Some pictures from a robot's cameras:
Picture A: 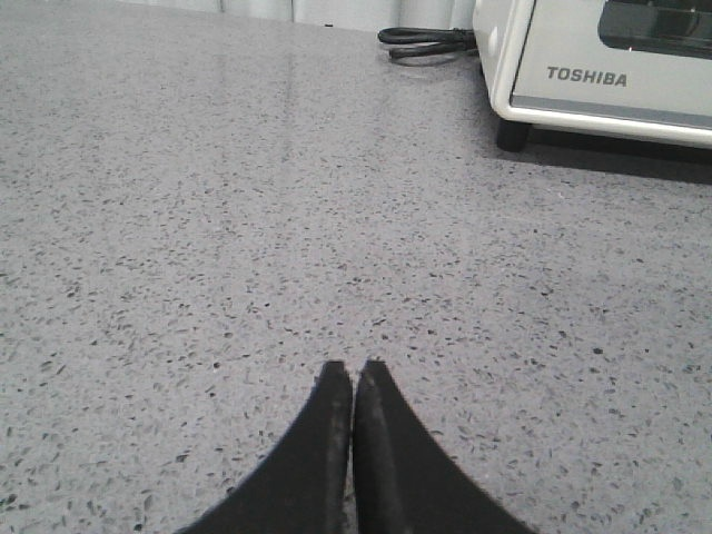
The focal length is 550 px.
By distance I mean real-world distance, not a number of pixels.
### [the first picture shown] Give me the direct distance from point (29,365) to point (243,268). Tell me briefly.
Somewhere around 7.9cm.

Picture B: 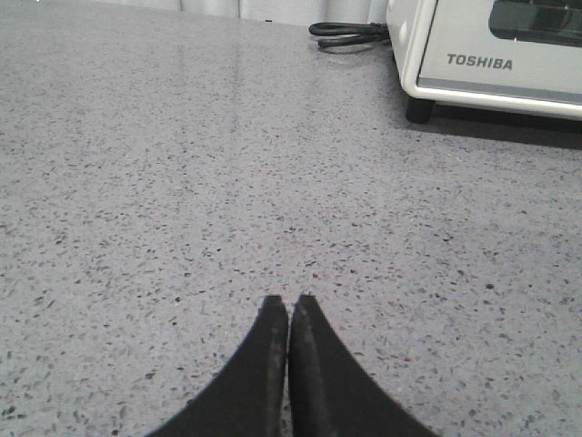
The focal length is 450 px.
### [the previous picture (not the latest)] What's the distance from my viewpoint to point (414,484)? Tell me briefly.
7.0cm or so.

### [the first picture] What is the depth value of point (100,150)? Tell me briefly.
30.0cm or so.

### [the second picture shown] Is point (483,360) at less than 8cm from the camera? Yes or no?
No

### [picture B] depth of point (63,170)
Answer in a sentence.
The depth is 25.1cm.

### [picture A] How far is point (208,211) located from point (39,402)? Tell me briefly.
Just about 11.3cm.

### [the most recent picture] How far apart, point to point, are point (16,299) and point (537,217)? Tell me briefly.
approx 24.4cm

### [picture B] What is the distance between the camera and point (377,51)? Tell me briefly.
Around 47.7cm.

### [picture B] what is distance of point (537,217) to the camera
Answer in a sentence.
It's about 23.6cm away.

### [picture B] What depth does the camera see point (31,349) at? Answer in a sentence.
Its depth is about 15.7cm.

